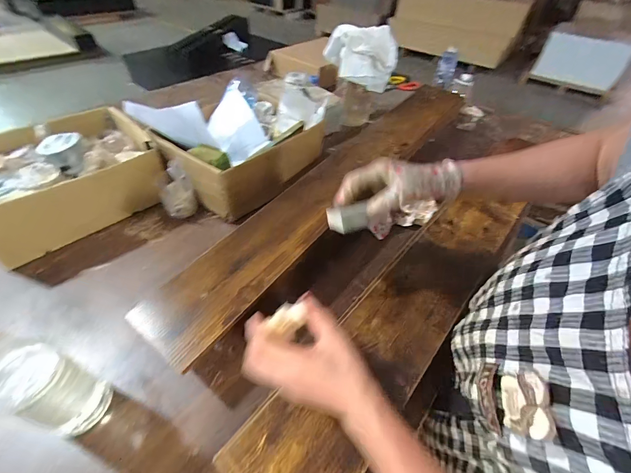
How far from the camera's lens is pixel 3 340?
0.259m

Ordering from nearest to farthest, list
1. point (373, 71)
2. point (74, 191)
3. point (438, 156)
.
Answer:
point (74, 191), point (373, 71), point (438, 156)

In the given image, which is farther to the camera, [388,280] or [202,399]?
[388,280]

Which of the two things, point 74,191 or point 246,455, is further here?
point 74,191

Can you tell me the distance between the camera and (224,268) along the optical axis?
1.448 feet

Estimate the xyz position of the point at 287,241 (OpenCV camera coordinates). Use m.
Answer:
(-0.046, 0.008, 0.477)

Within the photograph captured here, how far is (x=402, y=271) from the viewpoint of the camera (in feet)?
1.561

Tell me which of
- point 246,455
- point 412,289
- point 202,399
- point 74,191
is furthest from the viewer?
point 74,191

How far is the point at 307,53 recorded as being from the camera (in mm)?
1096

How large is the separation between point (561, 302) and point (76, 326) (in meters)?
0.586

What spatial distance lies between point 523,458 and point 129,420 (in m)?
0.423

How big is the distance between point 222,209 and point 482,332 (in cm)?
50.5

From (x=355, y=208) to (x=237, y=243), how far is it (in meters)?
0.205

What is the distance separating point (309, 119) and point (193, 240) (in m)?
0.362

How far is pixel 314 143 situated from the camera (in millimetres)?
677

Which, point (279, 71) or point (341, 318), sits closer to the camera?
point (341, 318)

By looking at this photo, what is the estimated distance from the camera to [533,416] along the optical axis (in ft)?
0.641

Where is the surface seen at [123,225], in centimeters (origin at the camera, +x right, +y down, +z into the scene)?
(-38.0, -2.3, 57.6)

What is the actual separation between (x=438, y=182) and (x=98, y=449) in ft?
1.734

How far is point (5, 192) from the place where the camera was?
0.509m

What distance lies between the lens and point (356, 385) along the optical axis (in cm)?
28.4

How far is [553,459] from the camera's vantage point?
0.615 ft

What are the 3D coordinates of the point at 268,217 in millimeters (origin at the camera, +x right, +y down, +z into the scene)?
(-82, -33, 513)
